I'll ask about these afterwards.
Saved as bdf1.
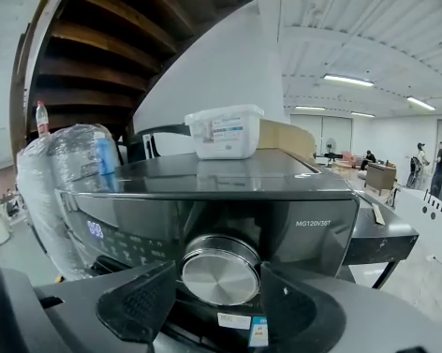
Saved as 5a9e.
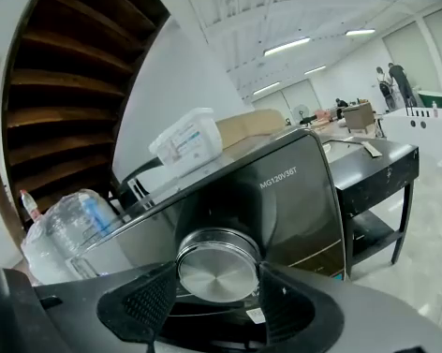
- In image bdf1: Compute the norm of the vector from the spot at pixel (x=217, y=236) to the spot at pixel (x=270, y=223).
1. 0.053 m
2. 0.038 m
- 2.
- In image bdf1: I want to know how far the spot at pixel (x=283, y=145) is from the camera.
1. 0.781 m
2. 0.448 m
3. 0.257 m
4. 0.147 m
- 1.
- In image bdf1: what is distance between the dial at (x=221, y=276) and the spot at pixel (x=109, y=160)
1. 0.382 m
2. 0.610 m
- 1.
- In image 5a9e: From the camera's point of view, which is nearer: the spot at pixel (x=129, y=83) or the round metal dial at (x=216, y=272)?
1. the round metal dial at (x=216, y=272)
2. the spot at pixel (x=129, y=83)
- 1.
